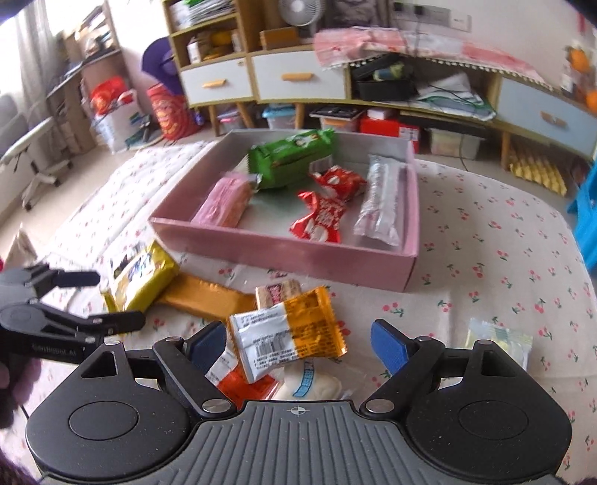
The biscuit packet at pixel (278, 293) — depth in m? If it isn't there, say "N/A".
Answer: 0.210 meters
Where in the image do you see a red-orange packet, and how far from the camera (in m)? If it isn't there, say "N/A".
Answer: (246, 386), 0.175 meters
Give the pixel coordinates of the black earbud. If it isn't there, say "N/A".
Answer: N/A
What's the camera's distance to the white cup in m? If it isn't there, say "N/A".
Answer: N/A
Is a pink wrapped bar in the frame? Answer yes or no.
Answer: yes
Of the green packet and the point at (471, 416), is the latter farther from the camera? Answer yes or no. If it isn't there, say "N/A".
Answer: no
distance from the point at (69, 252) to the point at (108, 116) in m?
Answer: 1.503 meters
